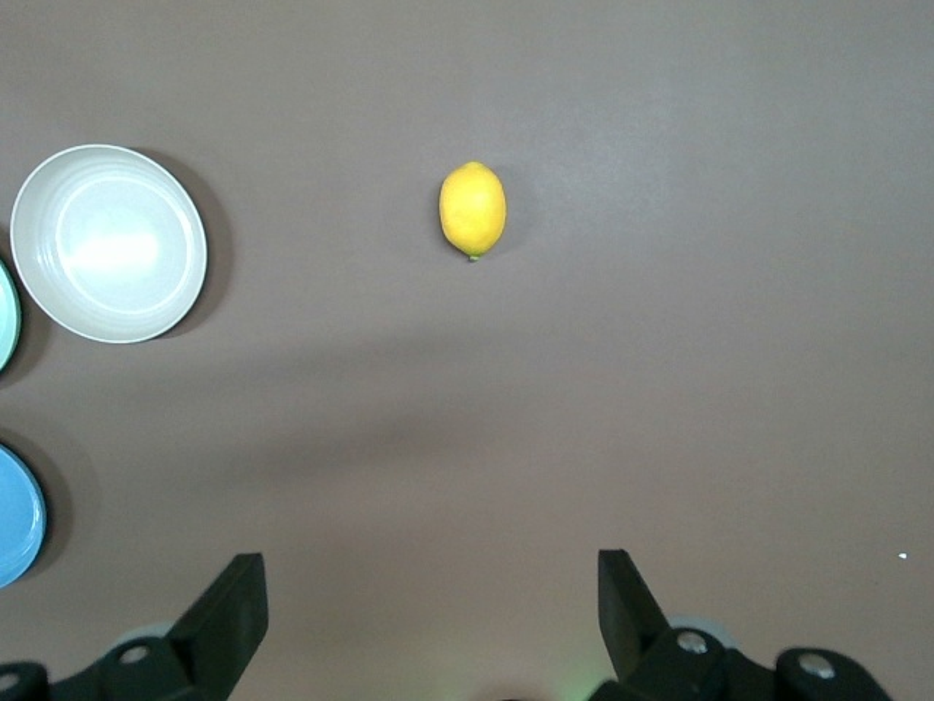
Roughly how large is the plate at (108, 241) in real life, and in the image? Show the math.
Real size ≈ 19.7 cm
Edges: (35, 170), (181, 317)
Size in pixels = √((181 - 35)² + (317 - 170)²) = 207 px
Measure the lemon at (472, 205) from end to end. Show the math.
Real size ≈ 9.2 cm
Edges: (472, 161), (472, 259)
Size in pixels = 259 - 161 = 98 px
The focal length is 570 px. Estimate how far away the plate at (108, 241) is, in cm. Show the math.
Depth = focal length · real size / size in pixels = 570 · 19.7 / 207 = 54.2 cm
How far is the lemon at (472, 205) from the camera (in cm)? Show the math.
Depth = focal length · real size / size in pixels = 570 · 9.2 / 98 = 53.5 cm
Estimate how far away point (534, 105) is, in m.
0.563
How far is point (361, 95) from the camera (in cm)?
56.4
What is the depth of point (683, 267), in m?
0.589
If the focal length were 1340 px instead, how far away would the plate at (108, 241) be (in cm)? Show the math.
Depth = focal length · real size / size in pixels = 1340 · 19.7 / 207 = 127.5 cm
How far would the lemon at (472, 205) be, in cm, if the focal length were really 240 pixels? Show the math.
Depth = focal length · real size / size in pixels = 240 · 9.2 / 98 = 22.5 cm
